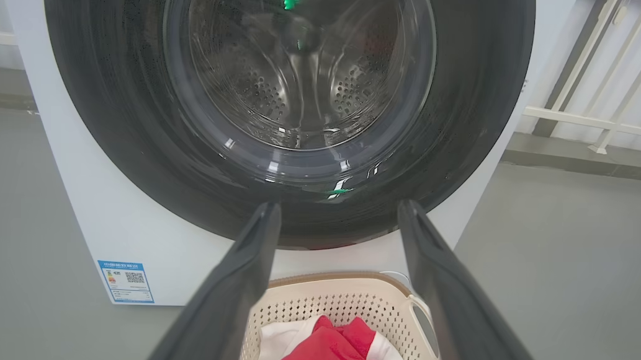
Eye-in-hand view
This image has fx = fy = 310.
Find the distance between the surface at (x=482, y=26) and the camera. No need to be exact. 284 mm
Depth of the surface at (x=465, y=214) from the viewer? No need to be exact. 472 mm
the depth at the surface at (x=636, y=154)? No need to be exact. 1257 mm
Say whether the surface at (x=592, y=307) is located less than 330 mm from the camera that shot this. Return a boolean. false
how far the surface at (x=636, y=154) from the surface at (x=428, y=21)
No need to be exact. 1658 mm
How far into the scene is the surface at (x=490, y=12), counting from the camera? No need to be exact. 275 mm
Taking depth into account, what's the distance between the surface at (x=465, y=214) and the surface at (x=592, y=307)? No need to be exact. 520 mm
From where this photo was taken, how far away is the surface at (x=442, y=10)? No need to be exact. 285 mm
